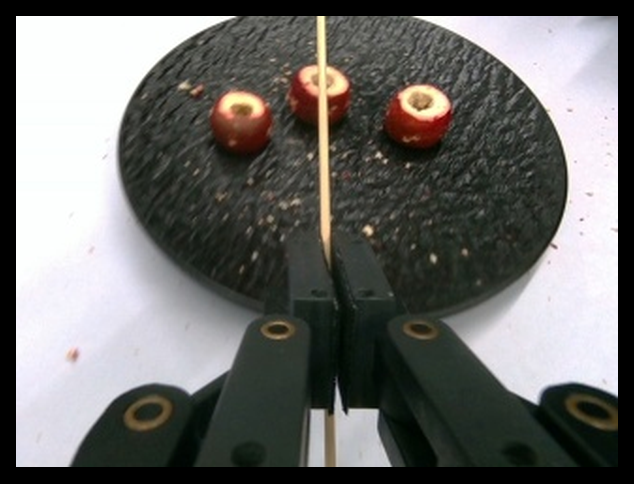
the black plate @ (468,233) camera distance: 17.9 cm.
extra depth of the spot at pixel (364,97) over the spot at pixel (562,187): 4.3 cm.
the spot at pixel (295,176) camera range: 19.5 cm.
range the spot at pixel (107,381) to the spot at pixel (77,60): 20.7 cm.
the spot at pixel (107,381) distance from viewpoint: 14.6 cm.
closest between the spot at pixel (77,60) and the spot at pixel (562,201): The spot at pixel (562,201).
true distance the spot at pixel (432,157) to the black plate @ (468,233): 4.9 cm.
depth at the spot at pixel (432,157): 20.9 cm.
